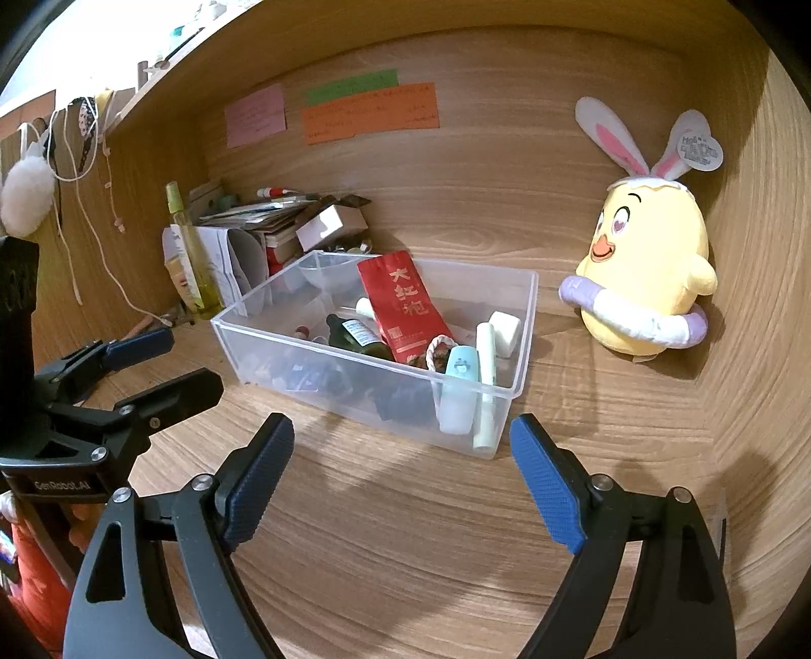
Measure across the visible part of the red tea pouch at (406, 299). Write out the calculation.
Real size ~ 5.4 cm
Opposite edges: (376, 316), (425, 290)
Size in pixels = sqrt((425 - 376)**2 + (316 - 290)**2) = 55 px
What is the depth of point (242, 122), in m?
0.40
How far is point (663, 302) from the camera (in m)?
0.19
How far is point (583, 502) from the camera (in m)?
0.06
